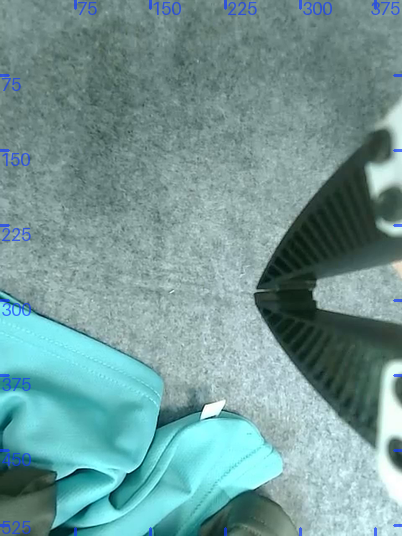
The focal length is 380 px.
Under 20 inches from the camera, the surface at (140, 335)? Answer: Yes
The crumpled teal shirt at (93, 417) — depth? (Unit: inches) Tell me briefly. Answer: 7.5 inches from the camera.
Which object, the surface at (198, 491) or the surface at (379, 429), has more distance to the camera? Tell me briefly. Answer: The surface at (198, 491) is the more distant one.
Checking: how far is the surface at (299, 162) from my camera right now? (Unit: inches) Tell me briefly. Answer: About 9.4 inches from the camera.
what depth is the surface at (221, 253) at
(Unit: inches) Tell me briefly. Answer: 9.0 inches from the camera.
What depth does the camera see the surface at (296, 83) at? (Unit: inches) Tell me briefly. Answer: That's 9.3 inches.
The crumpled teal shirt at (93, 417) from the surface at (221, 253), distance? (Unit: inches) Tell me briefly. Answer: About 4.4 inches apart.
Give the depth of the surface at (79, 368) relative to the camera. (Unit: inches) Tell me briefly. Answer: About 8.0 inches.
